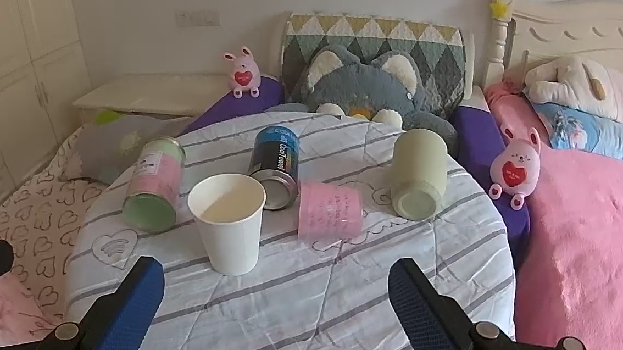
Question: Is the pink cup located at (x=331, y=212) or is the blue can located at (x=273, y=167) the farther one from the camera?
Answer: the blue can

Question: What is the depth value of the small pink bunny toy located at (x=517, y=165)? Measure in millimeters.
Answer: 559 millimeters

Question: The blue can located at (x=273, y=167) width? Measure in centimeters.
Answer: 5.9 centimeters

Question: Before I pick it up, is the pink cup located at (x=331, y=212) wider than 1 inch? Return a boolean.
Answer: true

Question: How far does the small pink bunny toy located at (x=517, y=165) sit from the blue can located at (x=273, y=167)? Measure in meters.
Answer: 0.519 meters

